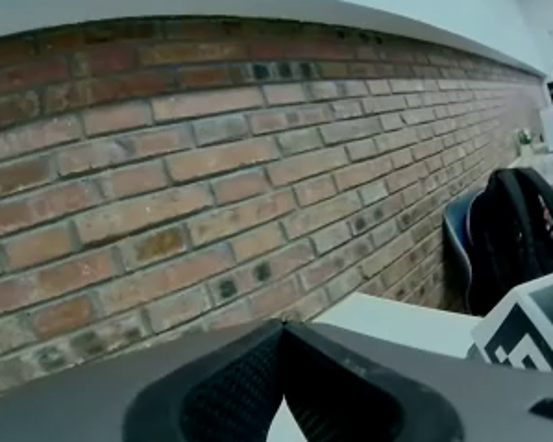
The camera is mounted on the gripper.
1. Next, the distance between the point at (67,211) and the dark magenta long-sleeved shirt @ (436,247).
not in the image
2. distance from camera to the brick wall @ (141,202)?
~0.452 m
